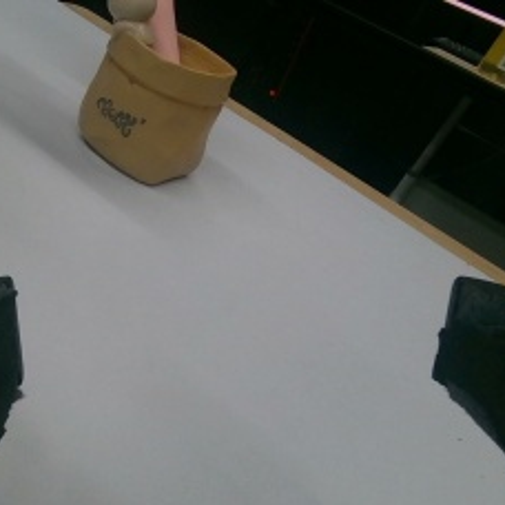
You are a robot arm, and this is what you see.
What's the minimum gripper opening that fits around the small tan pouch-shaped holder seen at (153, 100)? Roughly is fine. ~8 cm
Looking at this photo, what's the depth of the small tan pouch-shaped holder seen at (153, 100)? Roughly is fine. ~27 cm
